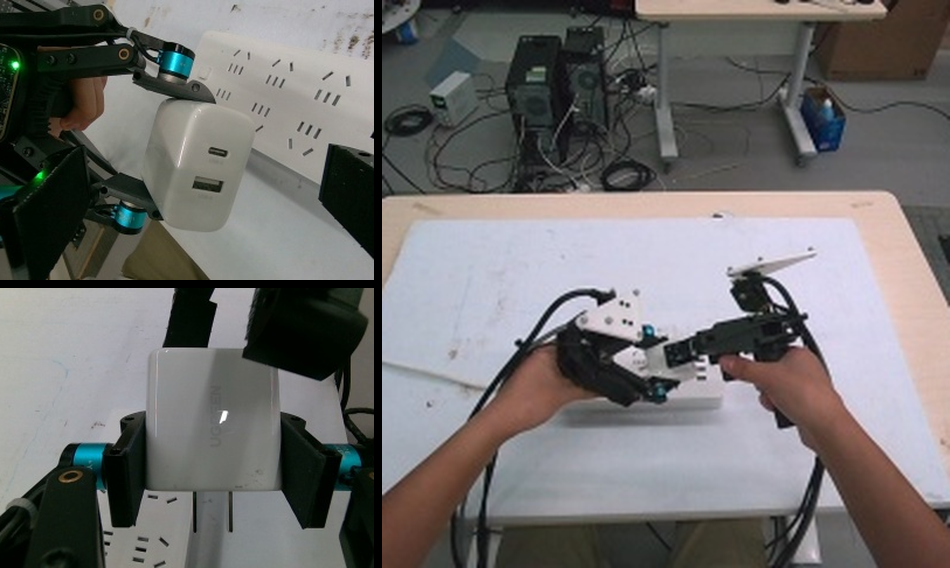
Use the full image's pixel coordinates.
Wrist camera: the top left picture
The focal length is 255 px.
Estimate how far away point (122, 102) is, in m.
0.403
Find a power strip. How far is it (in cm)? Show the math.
Position in the image: (308, 99)
Edges: (299, 173), (322, 52)
Size in pixels = sqrt((322 - 299)**2 + (173 - 52)**2) = 123 px
Physical size ~ 8.9 cm
Depth = focal length * physical size / size in pixels = 255 * 8.9 / 123 = 18.5 cm
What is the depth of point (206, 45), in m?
0.262
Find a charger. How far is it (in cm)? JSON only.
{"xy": [195, 162], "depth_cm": 7.8}
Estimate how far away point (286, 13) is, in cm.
23.9
